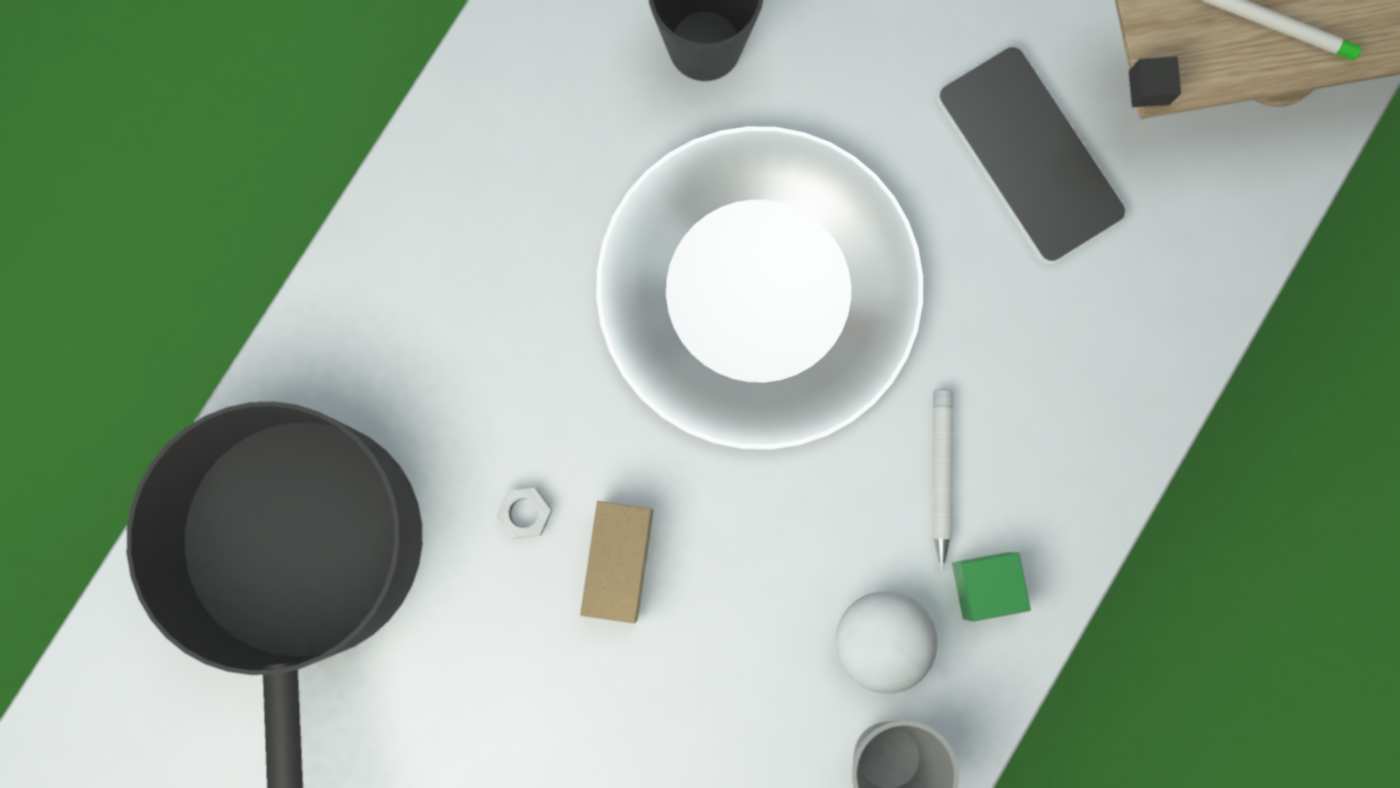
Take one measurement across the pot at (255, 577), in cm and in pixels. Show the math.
True span ≈ 17.0 cm
Edge pixels: (130, 510), (367, 638)
Span in pixels = sqrt((367 - 130)^2 + (638 - 510)^2) = 269 px
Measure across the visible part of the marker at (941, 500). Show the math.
True span ≈ 12.3 cm
Edge pixels: (941, 570), (943, 389)
Span in pixels = sqrt((943 - 941)^2 + (570 - 389)^2) = 181 px
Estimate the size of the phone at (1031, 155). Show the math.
True span ≈ 14.8 cm
Edge pixels: (973, 66), (1089, 243)
Span in pixels = sqrt((1089 - 973)^2 + (243 - 66)^2) = 212 px
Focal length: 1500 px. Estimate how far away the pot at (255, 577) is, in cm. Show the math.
Distance from the camera = focal length * true span / span in pixels = 1500 * 17.0 / 269 = 94.8 cm
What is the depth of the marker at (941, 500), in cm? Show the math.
Distance from the camera = focal length * true span / span in pixels = 1500 * 12.3 / 181 = 101.9 cm
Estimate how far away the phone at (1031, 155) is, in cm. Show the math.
Distance from the camera = focal length * true span / span in pixels = 1500 * 14.8 / 212 = 104.7 cm
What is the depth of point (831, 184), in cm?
103.9
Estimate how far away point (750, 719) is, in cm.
101.4
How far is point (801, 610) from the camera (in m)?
1.022
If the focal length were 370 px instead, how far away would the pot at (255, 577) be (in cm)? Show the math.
Distance from the camera = focal length * true span / span in pixels = 370 * 17.0 / 269 = 23.4 cm
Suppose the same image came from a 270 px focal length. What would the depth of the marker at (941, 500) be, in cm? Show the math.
Distance from the camera = focal length * true span / span in pixels = 270 * 12.3 / 181 = 18.3 cm
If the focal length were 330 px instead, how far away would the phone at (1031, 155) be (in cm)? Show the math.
Distance from the camera = focal length * true span / span in pixels = 330 * 14.8 / 212 = 23.0 cm
